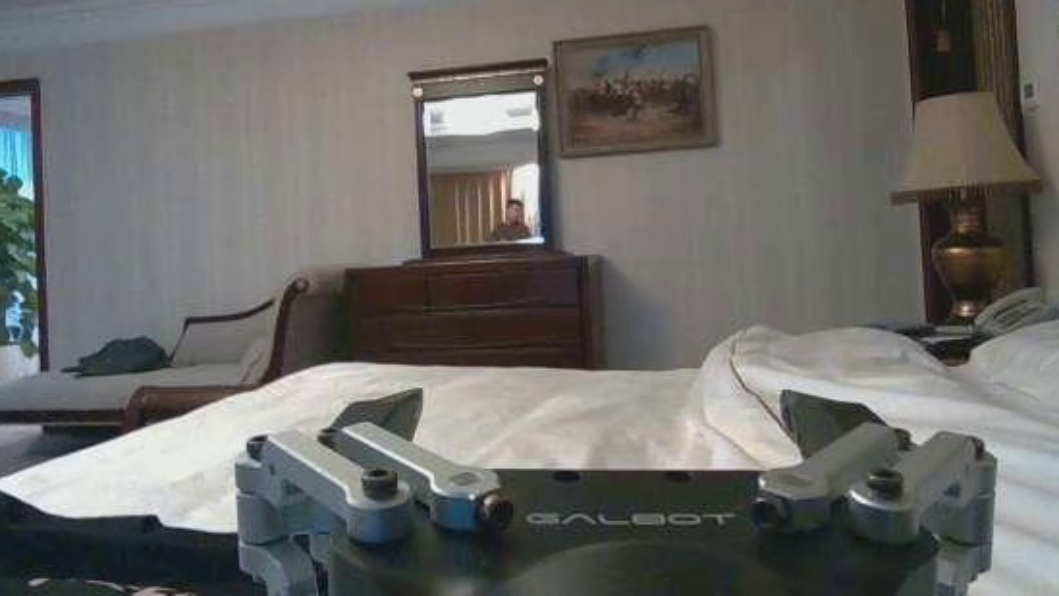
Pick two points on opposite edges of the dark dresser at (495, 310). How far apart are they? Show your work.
Actual size ≈ 117.4 cm
Edge pixels: (348, 310), (600, 310)
Apparent size = 600 − 348 = 252 px
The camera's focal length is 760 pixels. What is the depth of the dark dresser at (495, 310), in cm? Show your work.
Depth = focal length × actual size / apparent size = 760 × 117.4 / 252 = 354.1 cm
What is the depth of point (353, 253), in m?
4.04
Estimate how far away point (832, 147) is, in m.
3.65
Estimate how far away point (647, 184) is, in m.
3.79
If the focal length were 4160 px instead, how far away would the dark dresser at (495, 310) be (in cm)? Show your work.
Depth = focal length × actual size / apparent size = 4160 × 117.4 / 252 = 1938.0 cm
